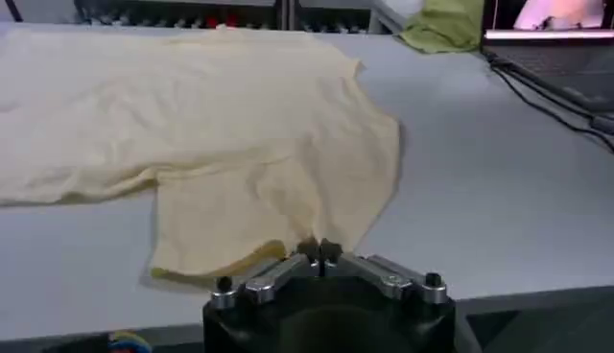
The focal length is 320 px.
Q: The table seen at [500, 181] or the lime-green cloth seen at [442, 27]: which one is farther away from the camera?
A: The lime-green cloth
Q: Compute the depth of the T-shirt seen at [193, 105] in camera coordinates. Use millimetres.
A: ~387 millimetres
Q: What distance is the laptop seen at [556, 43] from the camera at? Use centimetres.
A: ~66.1 centimetres
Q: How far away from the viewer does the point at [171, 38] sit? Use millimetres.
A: ~560 millimetres
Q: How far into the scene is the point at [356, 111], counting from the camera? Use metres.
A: ~0.404 metres
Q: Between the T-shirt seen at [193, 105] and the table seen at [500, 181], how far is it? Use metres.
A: ~0.352 metres
